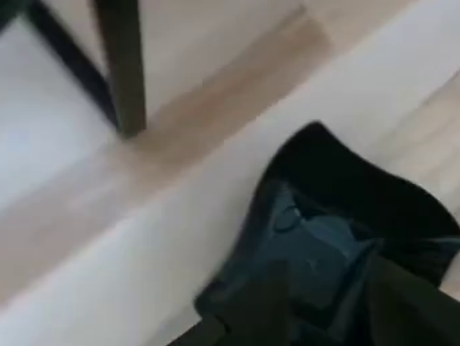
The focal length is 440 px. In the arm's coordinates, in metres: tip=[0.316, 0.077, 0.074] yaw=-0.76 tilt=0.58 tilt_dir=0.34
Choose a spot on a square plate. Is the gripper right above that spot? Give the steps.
Square plate: pixel (375, 220)
Where the gripper would land: (260, 280)
Gap right in the picture: about 0.037 m
Gap up in the picture: about 0.023 m
Picture right, in the arm's axes = (cos(yaw), sin(yaw)) = (cos(-0.76), sin(-0.76)) = (0.725, -0.689)
Picture up, in the arm's axes = (-sin(yaw), cos(yaw)) = (0.689, 0.725)
Move = gap right * picture right + gap up * picture up = 0.037 * (0.725, -0.689) + 0.023 * (0.689, 0.725) = (0.043, -0.009) m
New position = tip + move = (0.316, 0.077) + (0.043, -0.009) = (0.359, 0.068) m
Distance to move = sqrt(0.043^2 + (-0.009)^2) = 0.044 m
Lined up (within 0.02 m)? 0.044 >= 0.02, so no
